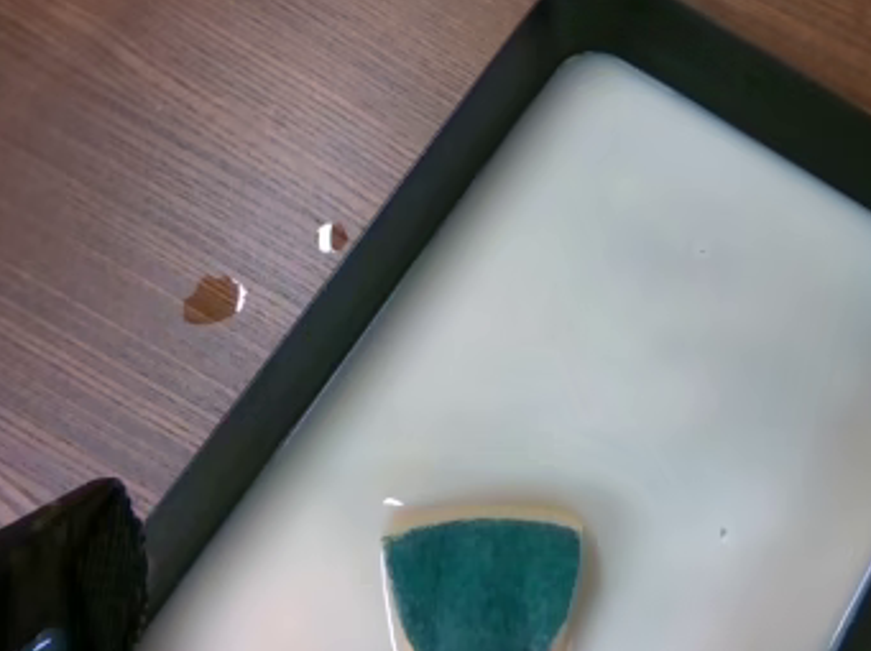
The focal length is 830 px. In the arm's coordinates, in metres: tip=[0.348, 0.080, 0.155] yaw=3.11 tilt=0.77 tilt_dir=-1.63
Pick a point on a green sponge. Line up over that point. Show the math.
Green sponge: at (486, 593)
Going straight down, the gripper lands at: (535, 508)
Offset right in the picture: about -0.014 m
Offset up in the picture: about -0.023 m
Picture right, in the arm's axes = (cos(yaw), sin(yaw)) = (cos(3.11), sin(3.11)) = (-1.000, 0.032)
Picture up, in the arm's axes = (-sin(yaw), cos(yaw)) = (-0.032, -1.000)
Move = offset right * picture right + offset up * picture up = -0.014 * (-1.000, 0.032) + (-0.023) * (-0.032, -1.000) = (0.015, 0.023) m
New position = tip + move = (0.348, 0.080) + (0.015, 0.023) = (0.363, 0.103) m
Length of the move = sqrt(0.015^2 + 0.023^2) = 0.027 m
Lined up before the move (within 0.02 m)? 0.027 >= 0.02, so no
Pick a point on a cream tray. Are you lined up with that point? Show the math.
Cream tray: at (762, 65)
Going straight down, the gripper lands at: (535, 508)
Offset right in the picture: about 0.067 m
Offset up in the picture: about 0.131 m
Picture right, in the arm's axes = (cos(yaw), sin(yaw)) = (cos(3.11), sin(3.11)) = (-1.000, 0.032)
Picture up, in the arm's axes = (-sin(yaw), cos(yaw)) = (-0.032, -1.000)
Move = offset right * picture right + offset up * picture up = 0.067 * (-1.000, 0.032) + 0.131 * (-0.032, -1.000) = (-0.071, -0.129) m
New position = tip + move = (0.348, 0.080) + (-0.071, -0.129) = (0.277, -0.049) m
Length of the move = sqrt((-0.071)^2 + (-0.129)^2) = 0.147 m
Lined up (within 0.02 m)? 0.147 >= 0.02, so no
